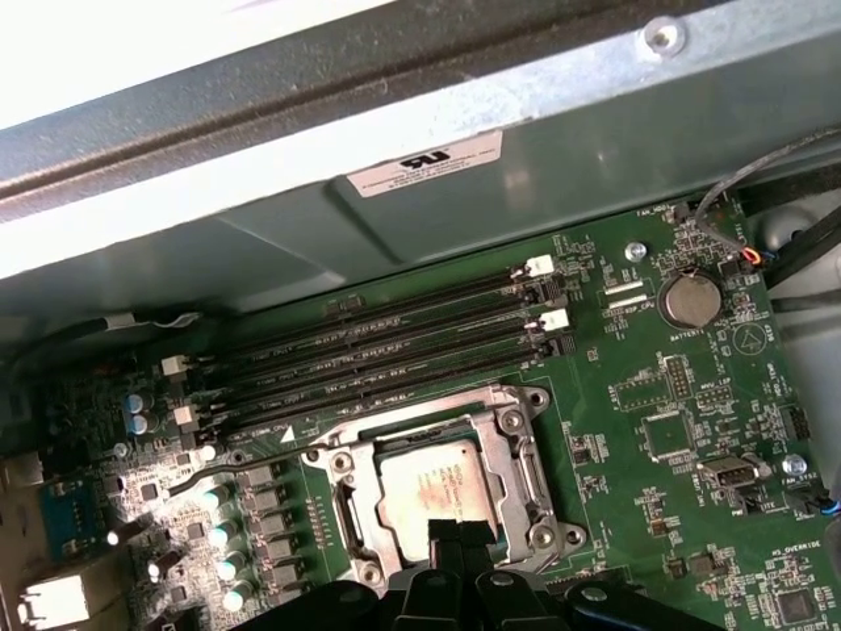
Width of the round coin battery please. Give it in millimeters. No need to be exact. Leave out the unit. -> 22
Any idea how far the round coin battery at (689,297) is from the green motherboard at (657,433)? Give it in millimeters. No need to be exact. Leave out the unit. -> 54
